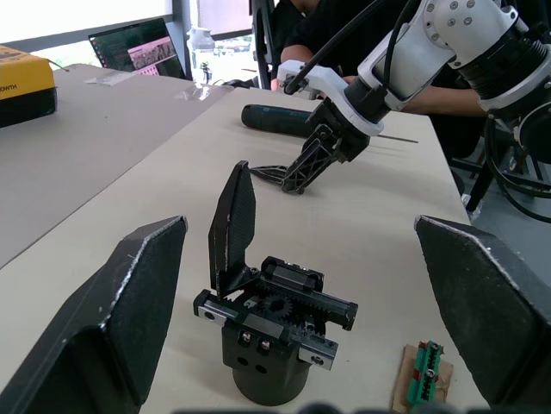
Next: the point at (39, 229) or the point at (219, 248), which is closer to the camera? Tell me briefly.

The nearer one is the point at (219, 248).

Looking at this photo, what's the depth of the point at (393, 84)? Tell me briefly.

It's roughly 31.3 centimeters from the lens.

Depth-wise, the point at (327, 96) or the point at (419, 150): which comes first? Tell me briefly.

The point at (327, 96), by the look of it.

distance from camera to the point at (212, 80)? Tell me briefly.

Roughly 122.8 centimeters.

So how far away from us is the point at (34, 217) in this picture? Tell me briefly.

The point at (34, 217) sits about 32.0 centimeters away.

